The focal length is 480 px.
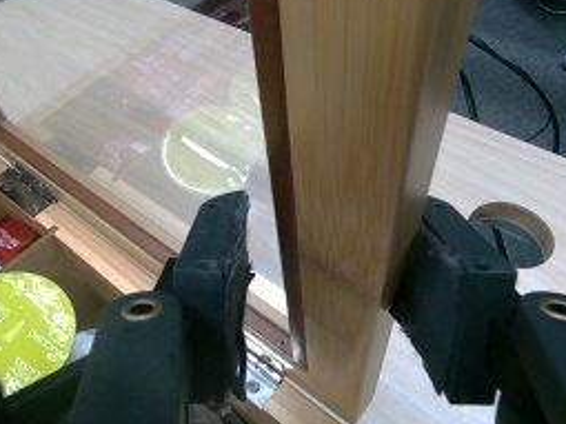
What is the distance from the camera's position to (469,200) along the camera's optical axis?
0.312 m

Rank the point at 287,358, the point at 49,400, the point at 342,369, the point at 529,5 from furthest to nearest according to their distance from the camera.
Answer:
1. the point at 529,5
2. the point at 287,358
3. the point at 342,369
4. the point at 49,400

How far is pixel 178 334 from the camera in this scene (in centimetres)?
6.4

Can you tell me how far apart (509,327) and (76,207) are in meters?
0.192

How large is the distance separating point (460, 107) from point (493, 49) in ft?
1.063

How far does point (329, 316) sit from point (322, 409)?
0.232ft

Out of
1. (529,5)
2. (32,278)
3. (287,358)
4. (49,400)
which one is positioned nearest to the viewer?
(49,400)

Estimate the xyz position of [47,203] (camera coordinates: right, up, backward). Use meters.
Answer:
(-0.111, 0.004, -0.225)

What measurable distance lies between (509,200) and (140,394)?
30.5 cm

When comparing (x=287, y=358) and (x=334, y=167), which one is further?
(x=287, y=358)

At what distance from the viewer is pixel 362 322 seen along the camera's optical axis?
0.098m

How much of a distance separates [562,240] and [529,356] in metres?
0.262

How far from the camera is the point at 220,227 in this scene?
3.19 inches

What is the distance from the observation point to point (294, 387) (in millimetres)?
166

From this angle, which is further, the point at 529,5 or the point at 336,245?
the point at 529,5

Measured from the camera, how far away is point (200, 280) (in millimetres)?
72

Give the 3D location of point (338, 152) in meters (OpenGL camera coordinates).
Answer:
(0.008, 0.008, -0.067)

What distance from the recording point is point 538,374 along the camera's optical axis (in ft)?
0.206

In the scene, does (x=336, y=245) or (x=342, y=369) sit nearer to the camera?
(x=336, y=245)

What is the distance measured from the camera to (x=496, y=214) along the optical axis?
12.21 inches

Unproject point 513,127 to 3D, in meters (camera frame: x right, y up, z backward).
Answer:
(0.624, 0.228, -1.297)

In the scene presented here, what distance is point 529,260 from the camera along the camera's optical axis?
0.951 ft
